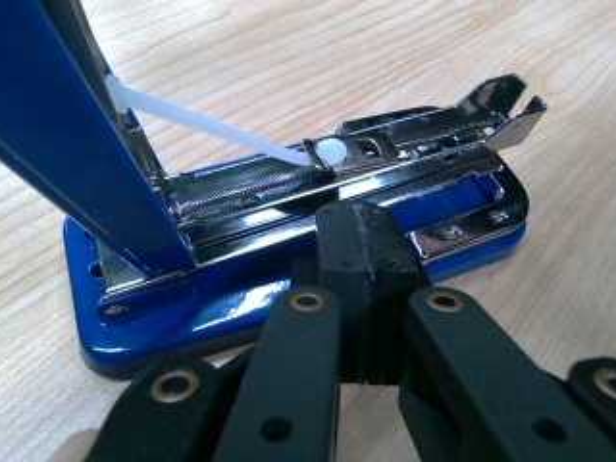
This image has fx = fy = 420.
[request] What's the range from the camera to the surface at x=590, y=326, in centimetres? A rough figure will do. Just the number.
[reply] 13
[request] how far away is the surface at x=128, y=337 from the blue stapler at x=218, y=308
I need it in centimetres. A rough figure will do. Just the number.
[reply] 2
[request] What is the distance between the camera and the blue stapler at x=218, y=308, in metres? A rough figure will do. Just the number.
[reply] 0.10
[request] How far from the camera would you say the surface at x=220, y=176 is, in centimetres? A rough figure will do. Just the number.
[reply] 10
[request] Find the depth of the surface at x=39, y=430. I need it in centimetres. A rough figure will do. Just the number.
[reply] 9
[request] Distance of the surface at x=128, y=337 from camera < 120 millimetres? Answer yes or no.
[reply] yes
